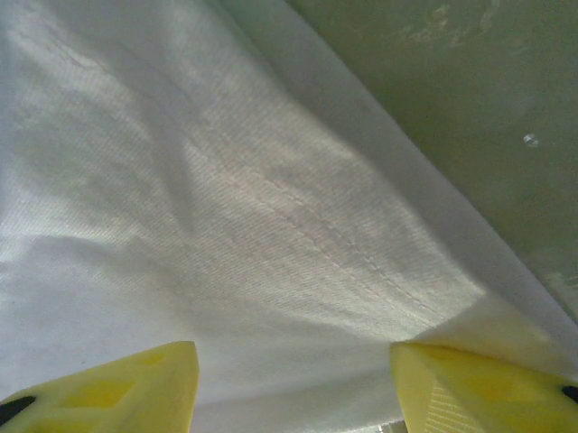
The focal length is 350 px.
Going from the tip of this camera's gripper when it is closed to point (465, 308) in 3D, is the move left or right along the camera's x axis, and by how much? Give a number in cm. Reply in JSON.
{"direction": "right", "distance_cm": 3.5}

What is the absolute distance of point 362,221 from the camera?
6.8 centimetres

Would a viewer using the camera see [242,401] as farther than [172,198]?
Yes

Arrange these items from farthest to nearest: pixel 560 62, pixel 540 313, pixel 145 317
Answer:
pixel 145 317
pixel 540 313
pixel 560 62

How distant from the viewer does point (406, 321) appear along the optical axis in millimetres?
79

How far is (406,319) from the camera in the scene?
0.079 meters

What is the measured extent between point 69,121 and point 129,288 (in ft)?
0.150

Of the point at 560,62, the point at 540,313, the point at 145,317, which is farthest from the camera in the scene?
the point at 145,317

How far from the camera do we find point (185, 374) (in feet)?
0.277

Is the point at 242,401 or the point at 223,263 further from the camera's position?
the point at 242,401

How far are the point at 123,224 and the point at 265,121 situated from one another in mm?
43

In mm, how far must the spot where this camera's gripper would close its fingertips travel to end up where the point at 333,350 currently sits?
10

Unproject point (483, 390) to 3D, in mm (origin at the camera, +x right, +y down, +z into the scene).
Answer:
(39, 35, 70)

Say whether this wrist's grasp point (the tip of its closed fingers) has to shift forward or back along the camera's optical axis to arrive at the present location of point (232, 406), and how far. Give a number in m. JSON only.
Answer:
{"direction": "forward", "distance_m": 0.029}

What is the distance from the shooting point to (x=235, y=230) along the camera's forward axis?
0.239ft

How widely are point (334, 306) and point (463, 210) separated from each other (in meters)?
0.034

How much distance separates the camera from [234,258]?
0.255 ft

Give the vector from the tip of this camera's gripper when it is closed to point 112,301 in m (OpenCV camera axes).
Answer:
(-0.053, -0.012, 0.007)

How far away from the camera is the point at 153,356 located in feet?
0.264

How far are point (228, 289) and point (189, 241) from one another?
0.050 feet

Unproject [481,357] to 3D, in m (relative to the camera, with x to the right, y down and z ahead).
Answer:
(0.041, 0.030, 0.075)

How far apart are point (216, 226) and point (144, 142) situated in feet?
0.071

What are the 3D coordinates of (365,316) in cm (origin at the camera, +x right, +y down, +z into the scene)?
(1.7, 2.3, 8.0)

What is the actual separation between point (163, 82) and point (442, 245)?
0.060 m

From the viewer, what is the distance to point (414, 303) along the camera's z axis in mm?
76

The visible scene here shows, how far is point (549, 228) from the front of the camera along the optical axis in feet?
0.204

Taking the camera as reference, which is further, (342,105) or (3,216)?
(3,216)
